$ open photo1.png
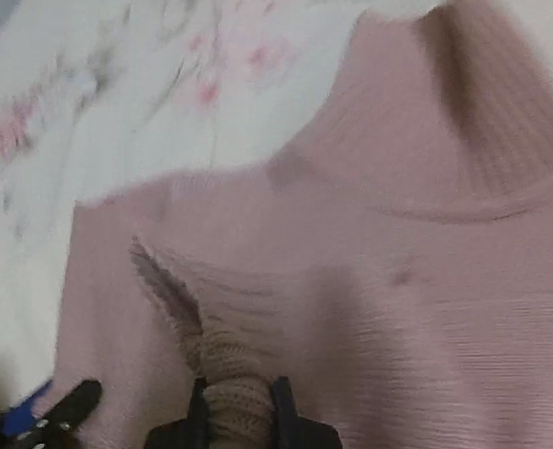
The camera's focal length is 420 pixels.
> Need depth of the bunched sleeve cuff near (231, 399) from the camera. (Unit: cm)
~12 centimeters
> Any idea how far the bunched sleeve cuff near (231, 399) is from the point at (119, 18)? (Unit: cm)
~49 centimeters
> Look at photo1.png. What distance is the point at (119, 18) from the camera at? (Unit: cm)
~45 centimeters
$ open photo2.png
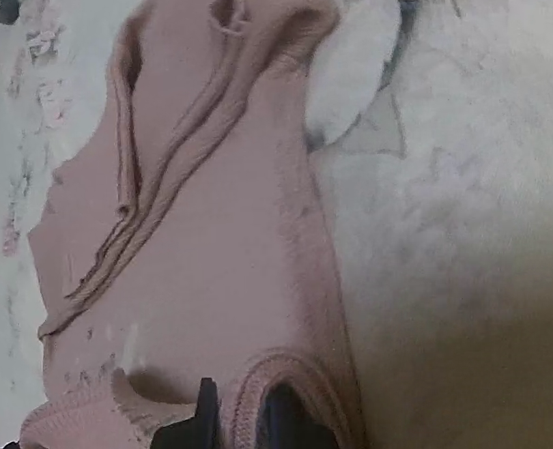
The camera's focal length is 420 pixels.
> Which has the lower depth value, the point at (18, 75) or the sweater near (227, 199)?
the sweater near (227, 199)
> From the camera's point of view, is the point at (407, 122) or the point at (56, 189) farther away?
the point at (56, 189)
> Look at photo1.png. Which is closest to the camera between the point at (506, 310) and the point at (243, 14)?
the point at (506, 310)
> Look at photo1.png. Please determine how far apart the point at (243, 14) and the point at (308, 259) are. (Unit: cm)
~25 centimeters
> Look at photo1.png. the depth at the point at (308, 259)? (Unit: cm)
~21 centimeters
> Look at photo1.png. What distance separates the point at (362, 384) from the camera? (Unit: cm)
~16 centimeters
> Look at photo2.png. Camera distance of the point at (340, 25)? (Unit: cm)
~13 centimeters
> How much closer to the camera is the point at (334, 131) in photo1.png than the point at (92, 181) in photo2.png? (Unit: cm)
11 centimeters
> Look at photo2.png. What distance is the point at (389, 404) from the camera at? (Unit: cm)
~10 centimeters
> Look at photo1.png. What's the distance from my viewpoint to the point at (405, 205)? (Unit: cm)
~20 centimeters
